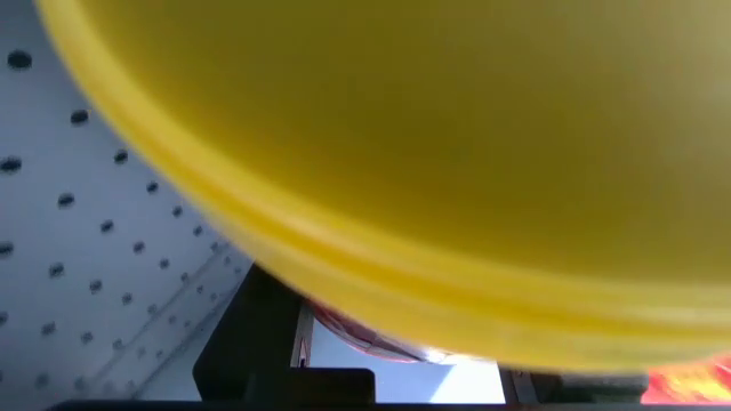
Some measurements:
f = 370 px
depth to the spot at pixel <49, 177>: 5.2 inches.
depth reading for the spot at pixel <26, 72>: 4.4 inches.
the spot at pixel <127, 150> or the spot at pixel <235, 268> nearer camera: The spot at pixel <127, 150>.
